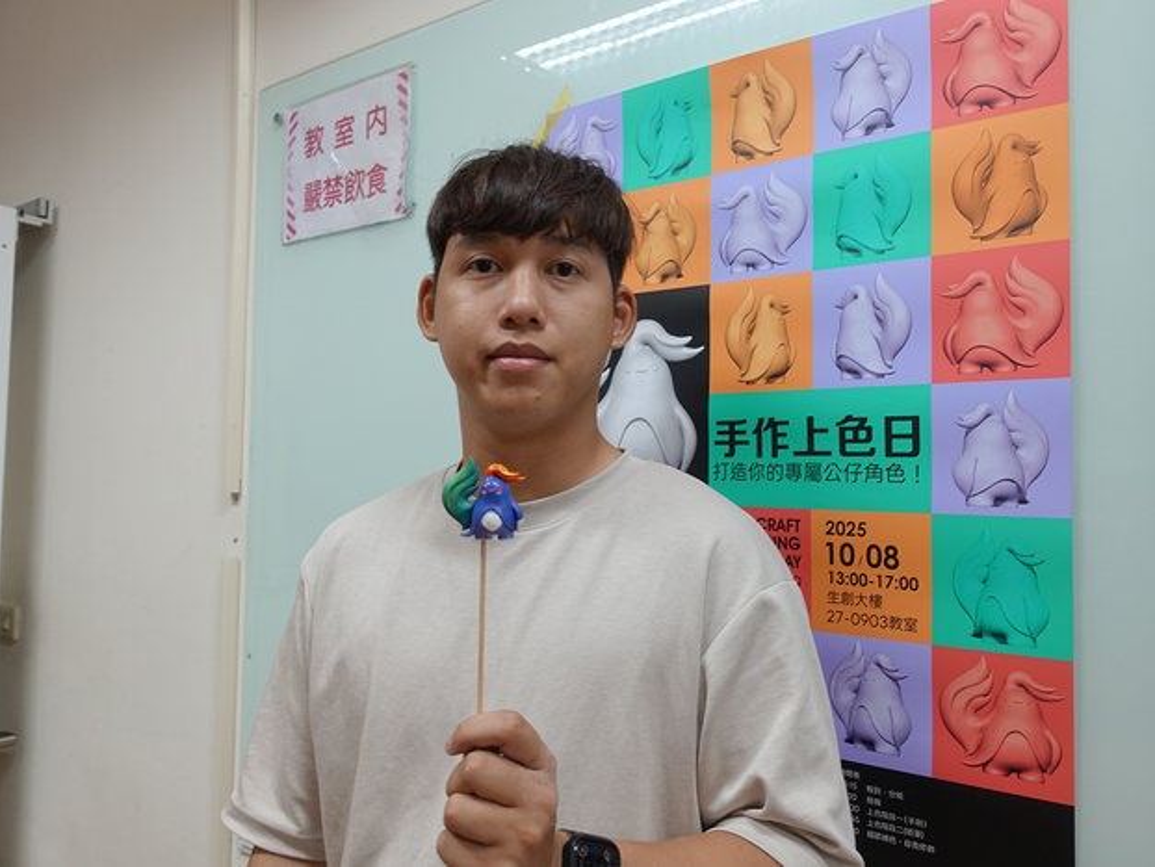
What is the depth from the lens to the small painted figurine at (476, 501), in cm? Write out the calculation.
Edge pixels: (472, 458), (473, 537)
Actual size across the line of sight ≈ 4.5 cm
Size in the image = √((473 - 472)² + (537 - 458)²) = 79 px
Focal length ≈ 870 px
Distance = focal length × actual size / size in the image = 870 × 4.5 / 79 = 49.6 cm
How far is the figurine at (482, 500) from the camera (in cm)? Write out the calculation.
Edge pixels: (472, 458), (472, 537)
Actual size across the line of sight ≈ 4.5 cm
Size in the image = 537 - 458 = 79 px
Distance = focal length × actual size / size in the image = 870 × 4.5 / 79 = 49.6 cm
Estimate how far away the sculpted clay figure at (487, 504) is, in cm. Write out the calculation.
Edge pixels: (473, 458), (473, 537)
Actual size across the line of sight ≈ 4.4 cm
Size in the image = 537 - 458 = 79 px
Distance = focal length × actual size / size in the image = 870 × 4.4 / 79 = 48.5 cm
